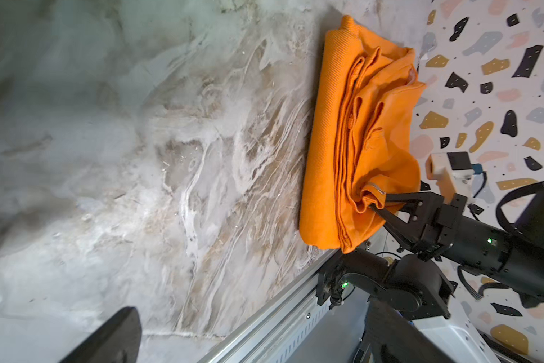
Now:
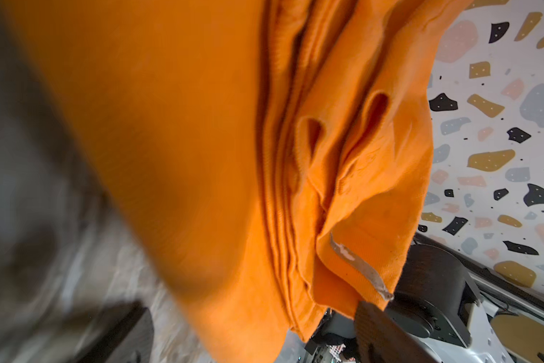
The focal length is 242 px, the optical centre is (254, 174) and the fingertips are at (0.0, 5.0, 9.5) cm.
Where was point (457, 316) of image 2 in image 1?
[437, 293]
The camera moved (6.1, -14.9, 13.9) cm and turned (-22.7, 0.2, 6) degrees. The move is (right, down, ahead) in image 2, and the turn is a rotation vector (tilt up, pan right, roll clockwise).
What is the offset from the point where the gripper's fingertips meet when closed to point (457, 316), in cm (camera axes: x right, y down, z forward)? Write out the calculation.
Same point in image 1: (437, 293)
Lens distortion: small
Corrected for the turn = (437, 293) rotated by (22.7, -0.2, -6) degrees = (425, 171)
Parallax in y = 171 − 316 = -145 px
Pixels from centre = 171 − 174 = -3 px
Depth = (focal length × move down − pixels from centre × move ahead) / parallax = (242 × (-14.9) − (-3) × 13.9) / (-145) = (-3605.8 − (-41.7)) / (-145) = -3564.1 / (-145) = 24.6 cm
Right of the camera ≈ 20.7 cm
Down from the camera ≈ 13.5 cm
Offset = (right, down, depth) − fingertips = (20.7, 13.5, 24.6) − (0.0, 5.0, 9.5) = (20.7, 8.5, 15.1) cm
Would closing now pinch that exact spot? no
